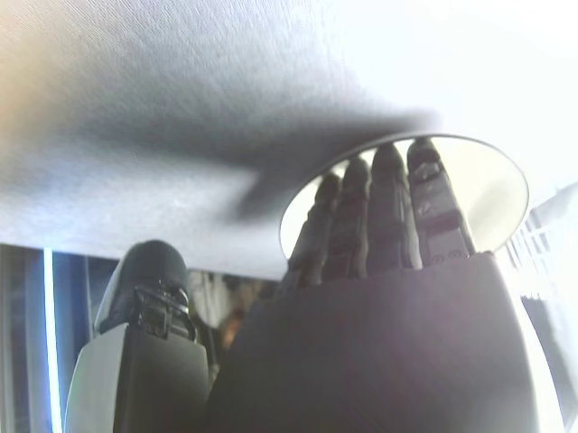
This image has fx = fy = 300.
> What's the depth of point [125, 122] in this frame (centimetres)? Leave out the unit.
13.5
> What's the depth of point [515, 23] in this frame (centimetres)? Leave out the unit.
12.4
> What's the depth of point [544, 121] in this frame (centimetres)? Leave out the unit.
21.0
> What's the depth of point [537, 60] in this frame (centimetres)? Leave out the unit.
14.8
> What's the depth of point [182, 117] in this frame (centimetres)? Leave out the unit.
13.9
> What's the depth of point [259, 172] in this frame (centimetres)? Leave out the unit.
19.5
